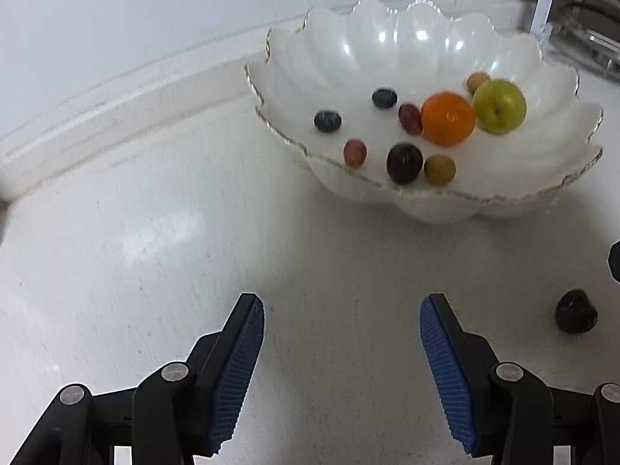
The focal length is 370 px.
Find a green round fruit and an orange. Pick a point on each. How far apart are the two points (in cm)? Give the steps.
Green round fruit: at (497, 101), depth ~ 27.7 cm
Orange: at (447, 112), depth ~ 27.2 cm
Offset across the image ~ 4.8 cm
Depth offset = 27.7 - 27.2 = 0.5 cm
Distance = sqrt(offset across the image**2 + depth offset**2) = sqrt(4.8**2 + 0.5**2) = 4.8 cm
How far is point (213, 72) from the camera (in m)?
0.323
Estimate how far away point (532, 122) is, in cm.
29.3
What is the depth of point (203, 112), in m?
0.340
